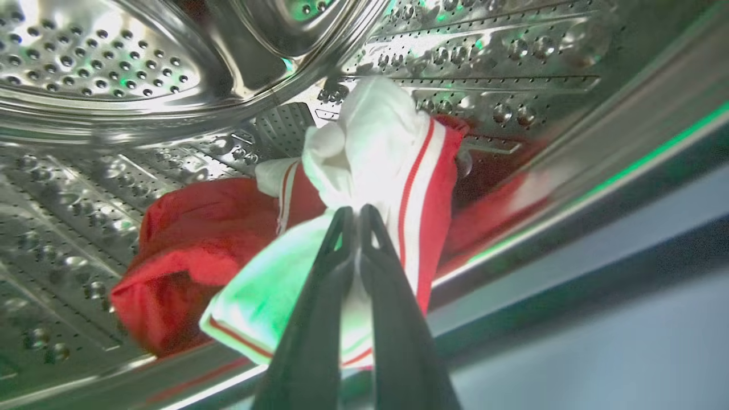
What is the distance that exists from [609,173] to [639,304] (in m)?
0.045

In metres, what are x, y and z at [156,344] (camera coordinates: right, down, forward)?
(-0.110, 0.079, 0.147)

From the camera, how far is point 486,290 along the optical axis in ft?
0.403

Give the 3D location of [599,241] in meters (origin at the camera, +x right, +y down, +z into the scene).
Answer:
(0.085, 0.016, 0.098)

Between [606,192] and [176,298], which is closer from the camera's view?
[606,192]

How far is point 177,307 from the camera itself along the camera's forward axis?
0.524 feet

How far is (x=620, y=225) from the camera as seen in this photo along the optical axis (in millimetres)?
94

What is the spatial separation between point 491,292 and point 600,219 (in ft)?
0.165

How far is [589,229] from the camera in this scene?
0.332ft

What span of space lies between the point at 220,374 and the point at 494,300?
0.443 feet

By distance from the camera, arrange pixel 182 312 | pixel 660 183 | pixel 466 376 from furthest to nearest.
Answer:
pixel 182 312, pixel 466 376, pixel 660 183

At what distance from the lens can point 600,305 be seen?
0.095 meters

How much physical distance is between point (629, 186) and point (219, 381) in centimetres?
19.1

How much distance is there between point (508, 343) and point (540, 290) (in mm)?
26

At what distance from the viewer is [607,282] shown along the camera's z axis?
9.4 centimetres

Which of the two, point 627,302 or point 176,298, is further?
point 176,298

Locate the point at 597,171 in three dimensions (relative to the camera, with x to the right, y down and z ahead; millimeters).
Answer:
(87, -10, 101)

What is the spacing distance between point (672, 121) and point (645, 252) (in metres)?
0.044

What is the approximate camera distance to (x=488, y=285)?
12.2 centimetres

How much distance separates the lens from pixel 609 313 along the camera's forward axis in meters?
0.094

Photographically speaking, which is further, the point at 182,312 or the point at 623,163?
the point at 182,312

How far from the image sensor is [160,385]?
13.0 centimetres

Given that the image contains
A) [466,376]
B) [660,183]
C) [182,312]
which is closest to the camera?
[660,183]
